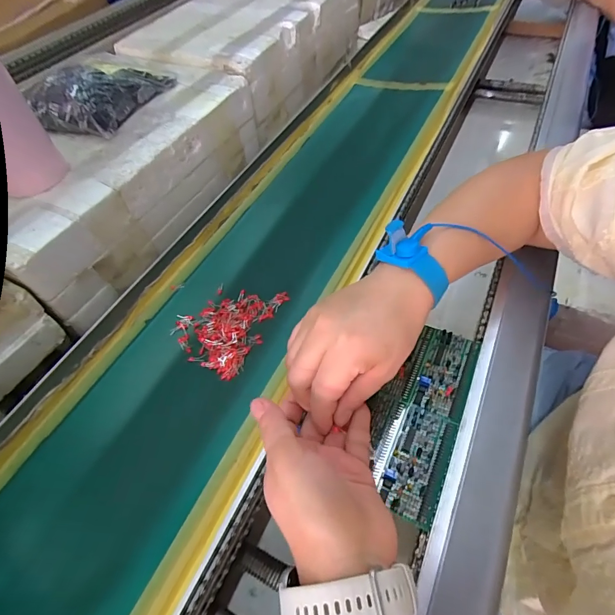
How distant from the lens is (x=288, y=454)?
214 mm

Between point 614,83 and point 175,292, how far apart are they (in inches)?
46.86

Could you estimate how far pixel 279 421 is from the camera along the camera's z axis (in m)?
0.23

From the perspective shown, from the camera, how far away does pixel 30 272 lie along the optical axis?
400 millimetres

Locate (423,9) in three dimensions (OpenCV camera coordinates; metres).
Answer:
(0.260, -0.669, 0.860)

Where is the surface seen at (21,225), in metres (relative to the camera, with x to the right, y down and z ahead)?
(-0.311, -0.089, 0.417)

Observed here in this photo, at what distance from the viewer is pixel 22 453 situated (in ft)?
1.06

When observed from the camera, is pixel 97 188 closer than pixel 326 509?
No

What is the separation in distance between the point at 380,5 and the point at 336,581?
1.25 meters

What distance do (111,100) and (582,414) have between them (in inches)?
24.41

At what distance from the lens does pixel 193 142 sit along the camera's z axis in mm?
550

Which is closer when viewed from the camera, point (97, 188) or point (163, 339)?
point (163, 339)

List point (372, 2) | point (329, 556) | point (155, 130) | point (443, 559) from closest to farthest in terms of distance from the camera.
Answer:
point (329, 556) < point (443, 559) < point (155, 130) < point (372, 2)

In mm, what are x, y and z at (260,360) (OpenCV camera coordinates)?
(-44, 49, 358)

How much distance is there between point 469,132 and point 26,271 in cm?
80.1

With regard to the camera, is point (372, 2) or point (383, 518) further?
point (372, 2)

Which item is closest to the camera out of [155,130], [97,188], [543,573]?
[543,573]

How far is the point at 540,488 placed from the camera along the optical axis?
37.1cm

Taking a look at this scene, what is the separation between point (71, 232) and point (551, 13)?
1.34 meters

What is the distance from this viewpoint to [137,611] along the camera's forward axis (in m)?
0.24

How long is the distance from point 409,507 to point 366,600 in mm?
111

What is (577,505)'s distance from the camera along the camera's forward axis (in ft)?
0.82

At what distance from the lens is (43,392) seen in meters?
0.34
